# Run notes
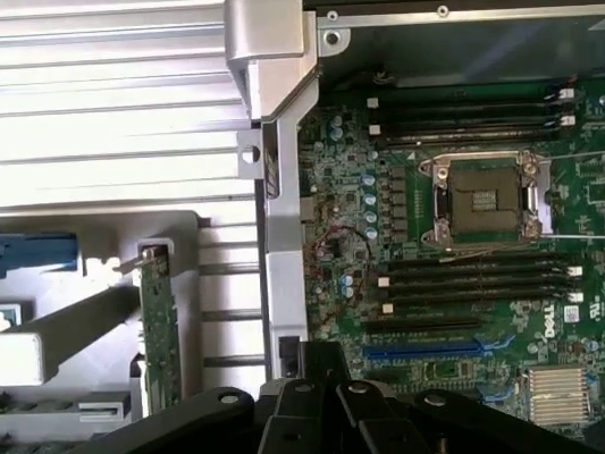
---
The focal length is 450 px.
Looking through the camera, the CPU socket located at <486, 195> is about 36 centimetres away.
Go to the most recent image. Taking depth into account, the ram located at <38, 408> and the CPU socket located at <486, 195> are 40 centimetres apart.
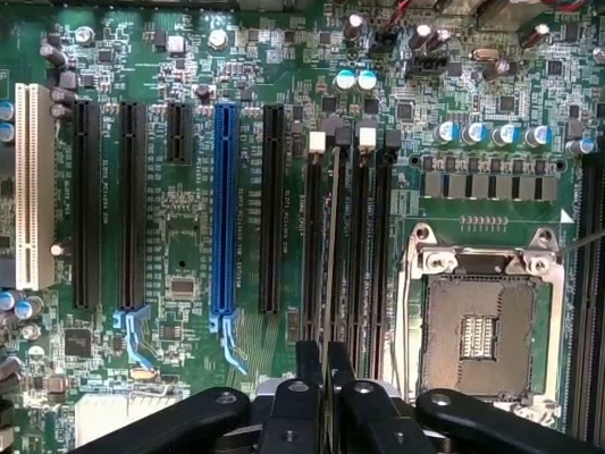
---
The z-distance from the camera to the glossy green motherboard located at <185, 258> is 20 centimetres.
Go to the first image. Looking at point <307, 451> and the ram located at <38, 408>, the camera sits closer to point <307, 451>.
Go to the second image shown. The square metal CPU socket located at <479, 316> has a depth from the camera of 20 centimetres.
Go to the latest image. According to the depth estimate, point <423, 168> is 20 centimetres from the camera.
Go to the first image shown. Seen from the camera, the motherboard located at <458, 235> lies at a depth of 36 centimetres.
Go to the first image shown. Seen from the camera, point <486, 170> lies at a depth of 36 centimetres.
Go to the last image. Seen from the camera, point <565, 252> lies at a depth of 19 centimetres.
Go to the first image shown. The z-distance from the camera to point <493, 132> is 36 centimetres.
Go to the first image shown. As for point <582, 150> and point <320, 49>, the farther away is point <582, 150>.
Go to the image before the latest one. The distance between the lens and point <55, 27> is 37 centimetres.
